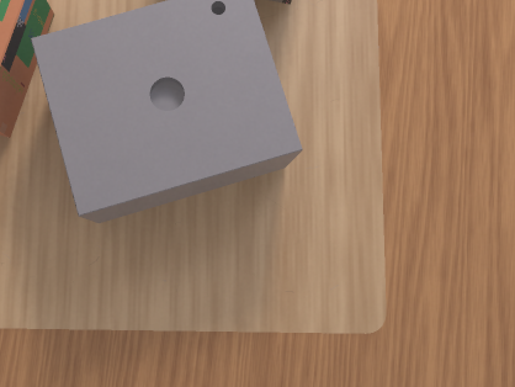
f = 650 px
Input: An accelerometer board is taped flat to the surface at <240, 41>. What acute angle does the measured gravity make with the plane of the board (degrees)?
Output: roughly 90°
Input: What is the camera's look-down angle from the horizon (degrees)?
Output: roughly 82°
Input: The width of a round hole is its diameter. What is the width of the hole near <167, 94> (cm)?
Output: roughly 1.7 centimetres
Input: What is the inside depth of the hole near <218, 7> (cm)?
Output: roughly 0.8 centimetres
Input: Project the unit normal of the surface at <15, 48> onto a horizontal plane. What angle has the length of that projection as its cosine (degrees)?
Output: roughly 0°
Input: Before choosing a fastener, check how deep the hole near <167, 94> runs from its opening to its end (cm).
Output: roughly 0.6 centimetres
